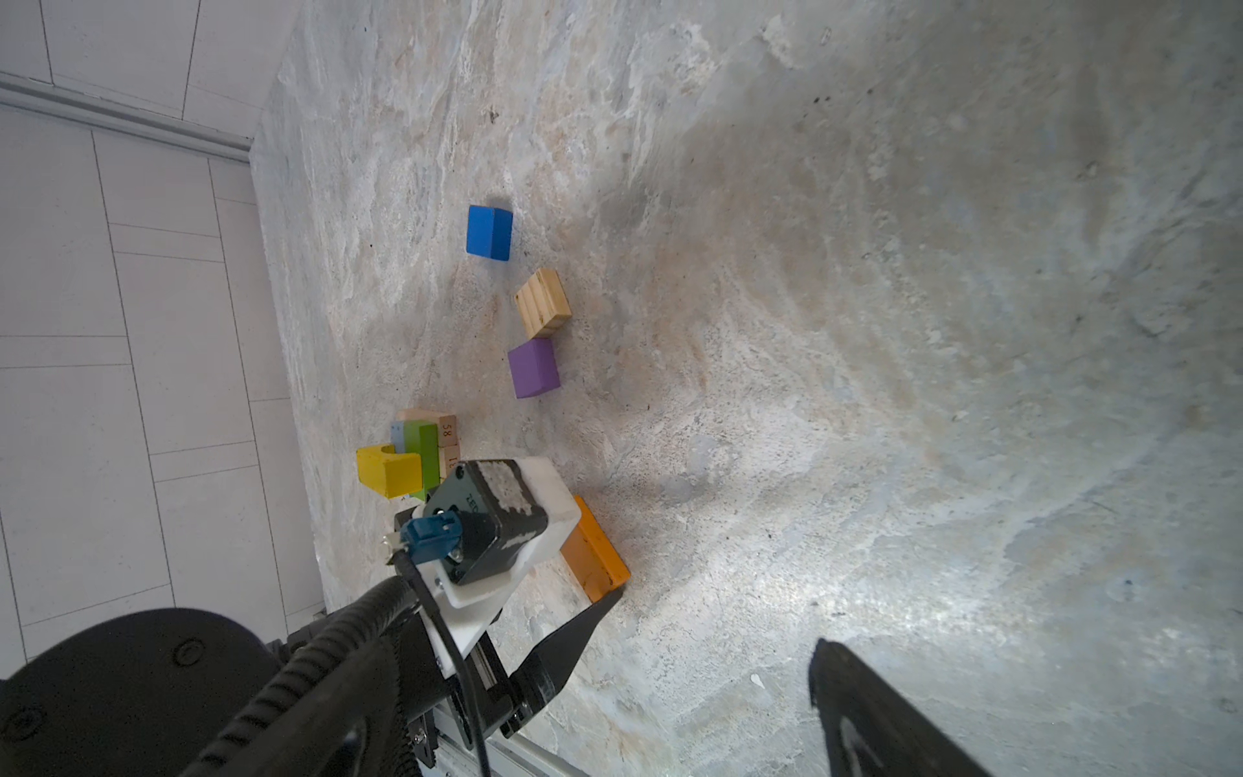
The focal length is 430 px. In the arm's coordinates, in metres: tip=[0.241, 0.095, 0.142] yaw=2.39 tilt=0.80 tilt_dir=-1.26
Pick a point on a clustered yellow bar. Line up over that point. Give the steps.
Clustered yellow bar: at (387, 472)
Going straight down, the gripper lands at: (795, 514)
Offset right in the image ≈ -0.284 m
Offset up in the image ≈ -0.014 m (measured in the arm's xy plane; from this camera angle, the point appears above the landing spot)
Image right, in the arm's axes = (cos(yaw), sin(yaw)) = (cos(2.39), sin(2.39)) = (-0.731, 0.683)
Image up, in the arm's axes = (-sin(yaw), cos(yaw)) = (-0.683, -0.731)
Move = offset right * image right + offset up * image up = -0.284 * (-0.731, 0.683) + (-0.014) * (-0.683, -0.731) = (0.217, -0.184) m
New position = tip + move = (0.241, 0.095) + (0.217, -0.184) = (0.458, -0.089) m
Distance to move = sqrt(0.217^2 + (-0.184)^2) = 0.285 m
Lined up to begin with (within 0.02 m)? 0.285 >= 0.02, so no
